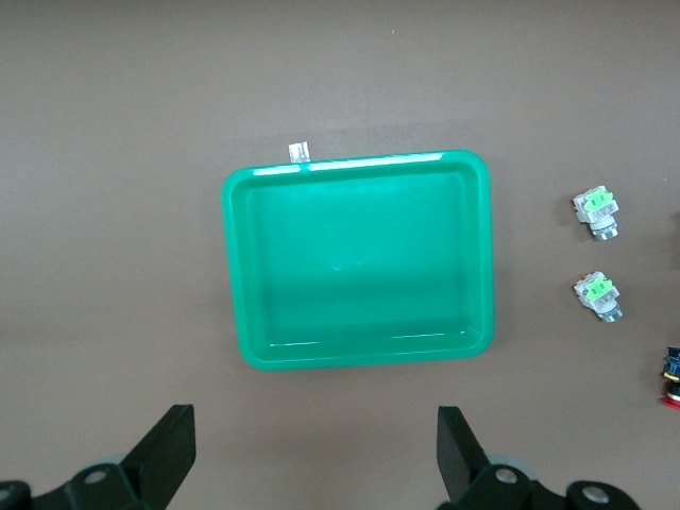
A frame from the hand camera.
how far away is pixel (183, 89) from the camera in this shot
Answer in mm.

518 mm.

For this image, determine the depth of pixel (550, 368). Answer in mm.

About 566 mm.

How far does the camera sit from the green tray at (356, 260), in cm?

54.7 cm.

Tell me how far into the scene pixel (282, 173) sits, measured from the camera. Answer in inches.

20.0 in from the camera.

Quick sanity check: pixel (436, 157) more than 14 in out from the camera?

yes

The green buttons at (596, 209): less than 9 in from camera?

no

